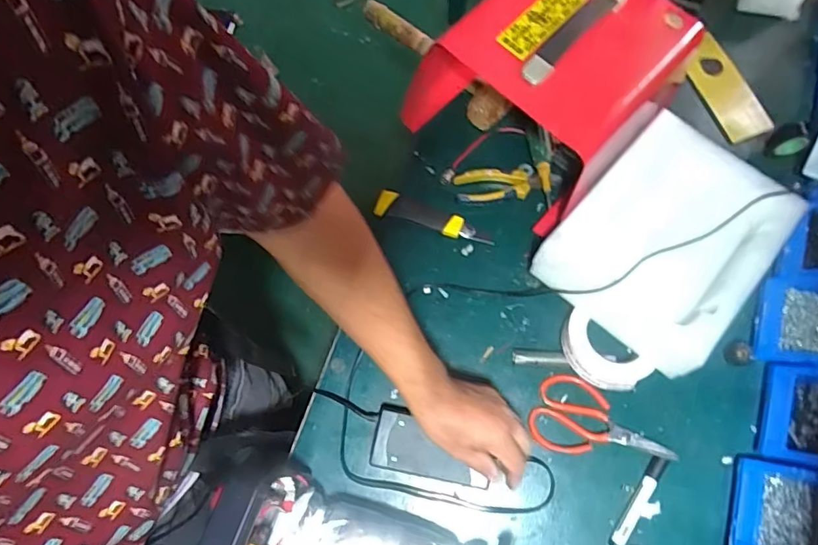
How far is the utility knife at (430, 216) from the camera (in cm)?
72.9
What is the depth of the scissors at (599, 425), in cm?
64.6
